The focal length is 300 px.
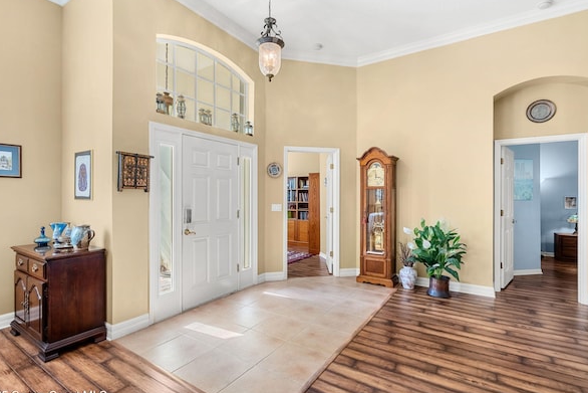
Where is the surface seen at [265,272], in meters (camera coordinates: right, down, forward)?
(-0.45, 1.21, 4.77)

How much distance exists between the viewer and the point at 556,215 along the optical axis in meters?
6.90

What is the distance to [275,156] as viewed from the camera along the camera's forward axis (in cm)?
480

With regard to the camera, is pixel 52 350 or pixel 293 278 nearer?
pixel 52 350

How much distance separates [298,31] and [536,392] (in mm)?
4555

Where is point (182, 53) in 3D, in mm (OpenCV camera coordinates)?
(-1350, -1717, 3660)

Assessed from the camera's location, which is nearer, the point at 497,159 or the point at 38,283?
the point at 38,283

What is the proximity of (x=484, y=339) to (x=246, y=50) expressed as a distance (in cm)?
457

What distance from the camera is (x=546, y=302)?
388cm

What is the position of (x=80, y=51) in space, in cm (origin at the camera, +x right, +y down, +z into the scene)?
(-226, -153, 320)

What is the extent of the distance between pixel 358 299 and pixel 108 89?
3.69m

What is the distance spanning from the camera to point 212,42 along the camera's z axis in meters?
3.88

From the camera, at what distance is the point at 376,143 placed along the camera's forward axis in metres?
4.98

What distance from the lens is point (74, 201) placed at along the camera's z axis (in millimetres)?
3246

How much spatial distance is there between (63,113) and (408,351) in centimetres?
435

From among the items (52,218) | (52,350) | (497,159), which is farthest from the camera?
(497,159)

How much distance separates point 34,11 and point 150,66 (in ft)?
4.70

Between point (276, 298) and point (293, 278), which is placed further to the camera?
point (293, 278)

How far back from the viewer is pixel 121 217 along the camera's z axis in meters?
2.89

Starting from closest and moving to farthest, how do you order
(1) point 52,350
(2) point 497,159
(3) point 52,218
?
(1) point 52,350 → (3) point 52,218 → (2) point 497,159

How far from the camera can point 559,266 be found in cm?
577

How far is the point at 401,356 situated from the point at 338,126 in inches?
141

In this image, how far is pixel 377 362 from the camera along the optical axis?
2443 mm
